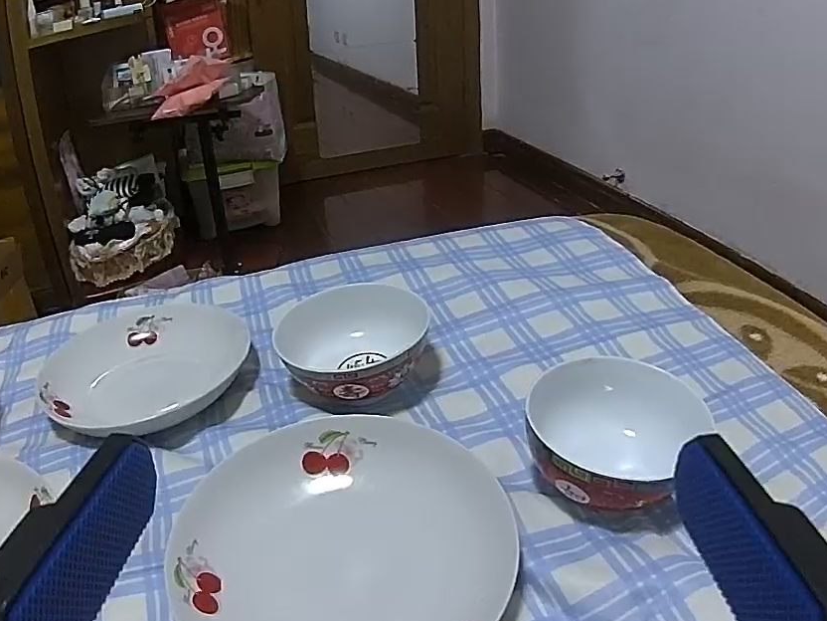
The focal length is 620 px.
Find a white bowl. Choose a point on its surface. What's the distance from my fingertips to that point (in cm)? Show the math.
Where the fingertips would meet: pixel (422, 430), depth ~ 12.9 cm
White bowl: pixel (349, 344), depth ~ 47.8 cm
Ahead = object depth - fingertip depth = 47.8 - 12.9 = 34.9 cm
Right of the fingertips ~ -5.5 cm
Down from the fingertips ~ 2.9 cm
Straight-line distance = sqrt(ahead**2 + right**2 + down**2) = sqrt(34.9**2 + (-5.5)**2 + 2.9**2) = 35.4 cm
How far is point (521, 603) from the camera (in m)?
0.279
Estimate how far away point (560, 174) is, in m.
2.025
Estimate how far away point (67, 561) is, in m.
0.070
